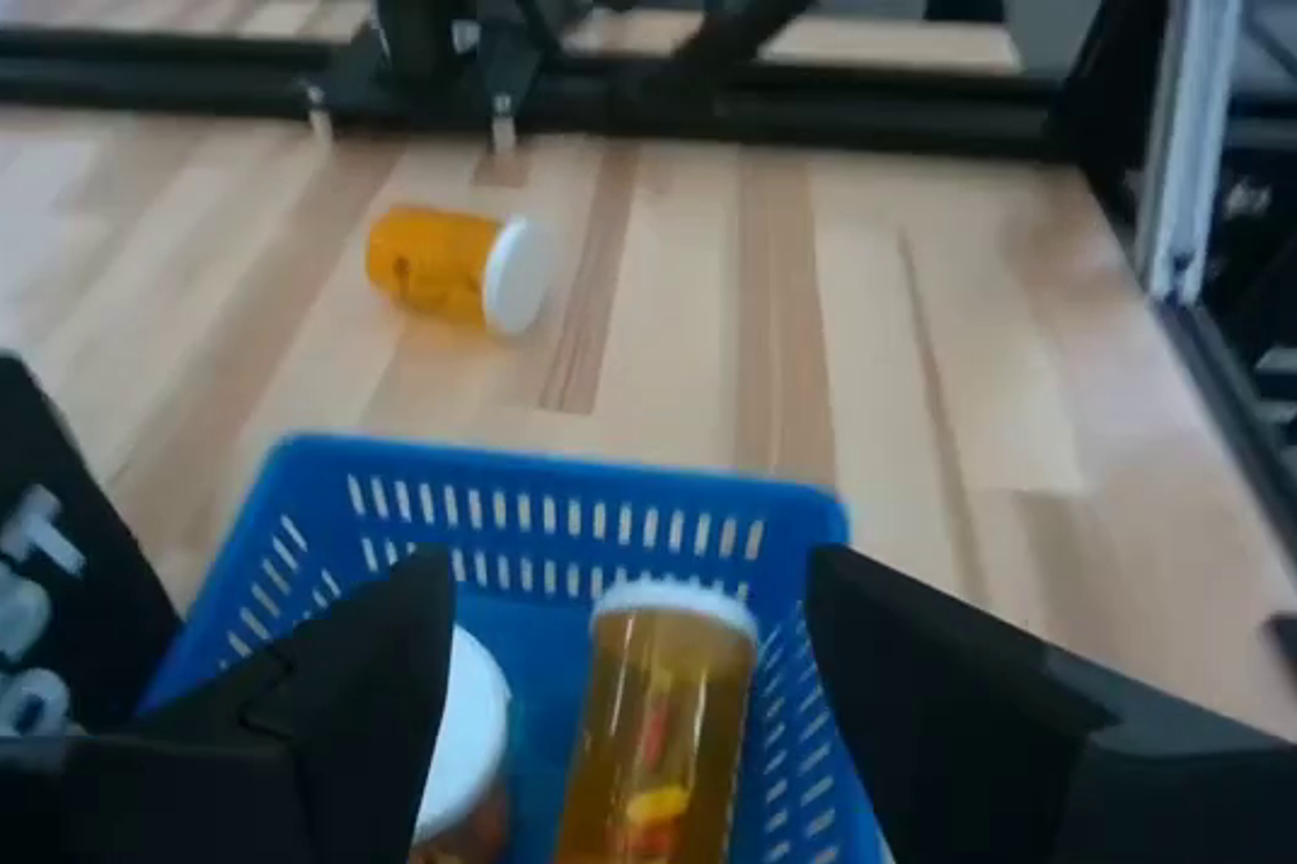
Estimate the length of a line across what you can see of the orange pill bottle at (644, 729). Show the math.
Actual size: about 3.8 cm
Endpoints: (580, 720), (743, 743)
Size in the image = sqrt((743 - 580)^2 + (743 - 720)^2) = 165 px
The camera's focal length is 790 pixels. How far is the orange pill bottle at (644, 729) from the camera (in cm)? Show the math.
Depth = focal length * actual size / size in the image = 790 * 3.8 / 165 = 18.2 cm
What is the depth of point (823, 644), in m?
0.100
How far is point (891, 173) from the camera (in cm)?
42.9
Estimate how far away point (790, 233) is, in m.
0.390
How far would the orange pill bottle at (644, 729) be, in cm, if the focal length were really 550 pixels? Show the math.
Depth = focal length * actual size / size in the image = 550 * 3.8 / 165 = 12.7 cm
